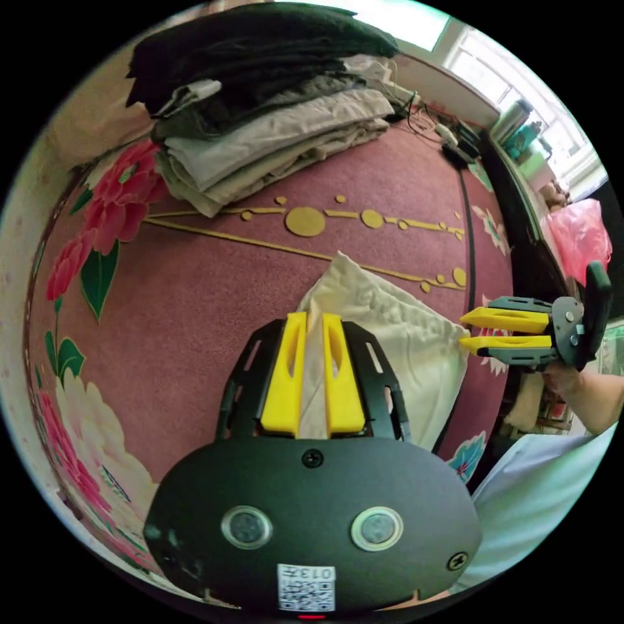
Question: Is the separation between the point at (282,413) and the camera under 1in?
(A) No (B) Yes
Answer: (A) No

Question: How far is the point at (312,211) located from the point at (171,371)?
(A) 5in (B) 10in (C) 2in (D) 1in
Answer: (B) 10in

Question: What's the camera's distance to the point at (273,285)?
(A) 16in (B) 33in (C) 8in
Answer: (C) 8in

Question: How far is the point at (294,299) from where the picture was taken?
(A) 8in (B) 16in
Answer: (A) 8in

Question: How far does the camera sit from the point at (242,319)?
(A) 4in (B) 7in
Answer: (B) 7in

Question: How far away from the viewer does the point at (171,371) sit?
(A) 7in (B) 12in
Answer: (A) 7in

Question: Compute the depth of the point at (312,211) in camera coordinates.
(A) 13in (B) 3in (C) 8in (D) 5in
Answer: (C) 8in

